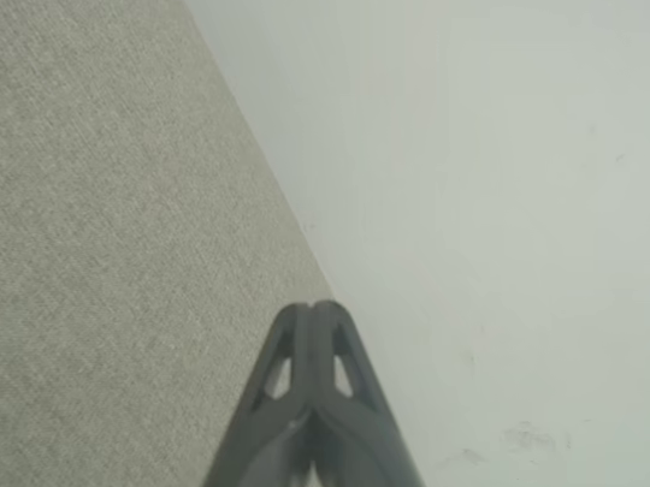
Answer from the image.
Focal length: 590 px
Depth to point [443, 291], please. 74.1 cm
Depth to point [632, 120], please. 59.6 cm
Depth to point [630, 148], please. 61.1 cm
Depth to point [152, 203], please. 26.2 cm
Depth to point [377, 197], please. 68.0 cm
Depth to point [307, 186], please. 68.5 cm
